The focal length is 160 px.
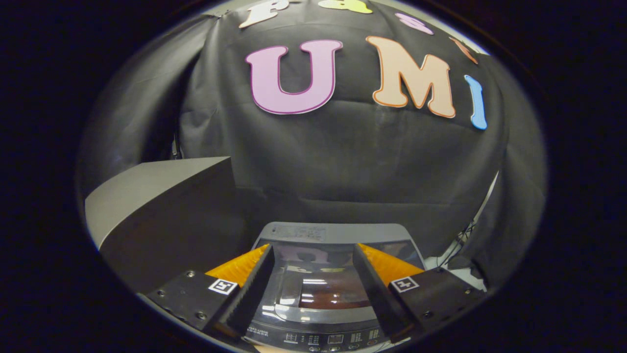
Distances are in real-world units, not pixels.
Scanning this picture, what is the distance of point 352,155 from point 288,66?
1.211 ft

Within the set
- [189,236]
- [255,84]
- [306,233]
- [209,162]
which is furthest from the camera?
[255,84]

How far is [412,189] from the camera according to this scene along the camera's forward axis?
489 mm

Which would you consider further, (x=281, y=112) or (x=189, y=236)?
(x=281, y=112)

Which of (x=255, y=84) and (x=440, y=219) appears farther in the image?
(x=440, y=219)

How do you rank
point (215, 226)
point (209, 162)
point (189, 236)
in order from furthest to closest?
point (209, 162)
point (215, 226)
point (189, 236)

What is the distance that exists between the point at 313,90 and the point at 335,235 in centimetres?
42.8

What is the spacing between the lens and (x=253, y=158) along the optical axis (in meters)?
0.520

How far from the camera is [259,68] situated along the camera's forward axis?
352 mm

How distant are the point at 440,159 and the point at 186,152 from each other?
3.078 feet

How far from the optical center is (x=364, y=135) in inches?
16.60

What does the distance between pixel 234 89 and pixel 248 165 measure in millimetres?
323

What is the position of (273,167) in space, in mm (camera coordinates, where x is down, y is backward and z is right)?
(-60, -521, -147)

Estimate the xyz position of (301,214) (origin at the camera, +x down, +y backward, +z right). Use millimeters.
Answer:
(137, -586, -60)

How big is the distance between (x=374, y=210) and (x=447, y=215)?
1.277ft

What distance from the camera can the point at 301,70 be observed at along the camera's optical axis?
346mm

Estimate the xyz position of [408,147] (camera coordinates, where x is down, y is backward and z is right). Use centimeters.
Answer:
(-12.2, -42.0, 27.4)

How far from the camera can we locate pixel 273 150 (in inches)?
19.35

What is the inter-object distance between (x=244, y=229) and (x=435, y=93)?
671 millimetres

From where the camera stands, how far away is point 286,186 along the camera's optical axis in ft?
1.789

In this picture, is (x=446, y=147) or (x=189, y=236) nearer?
(x=189, y=236)

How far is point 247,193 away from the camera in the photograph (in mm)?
590

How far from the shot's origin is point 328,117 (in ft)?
1.344
